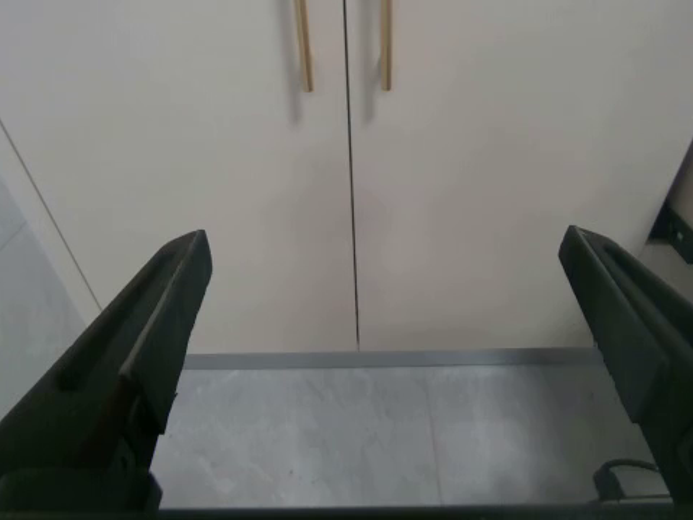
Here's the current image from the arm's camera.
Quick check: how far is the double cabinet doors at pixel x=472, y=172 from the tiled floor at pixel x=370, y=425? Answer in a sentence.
The tiled floor at pixel x=370, y=425 lies at a distance from the double cabinet doors at pixel x=472, y=172 of about 45.9 centimeters.

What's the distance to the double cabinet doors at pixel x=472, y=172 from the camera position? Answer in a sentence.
The z-distance from the camera to the double cabinet doors at pixel x=472, y=172 is 56.0 centimeters.

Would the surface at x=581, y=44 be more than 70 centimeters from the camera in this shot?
Nope.

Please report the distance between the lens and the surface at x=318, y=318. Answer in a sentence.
Measured from the camera, the surface at x=318, y=318 is 72.4 centimeters away.

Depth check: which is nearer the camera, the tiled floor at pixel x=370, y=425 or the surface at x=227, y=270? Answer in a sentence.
Of the tiled floor at pixel x=370, y=425 and the surface at x=227, y=270, the lower depth value goes to the surface at x=227, y=270.

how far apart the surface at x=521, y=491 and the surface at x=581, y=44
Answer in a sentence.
A string stretched from the surface at x=521, y=491 to the surface at x=581, y=44 would measure 61.2 centimeters.

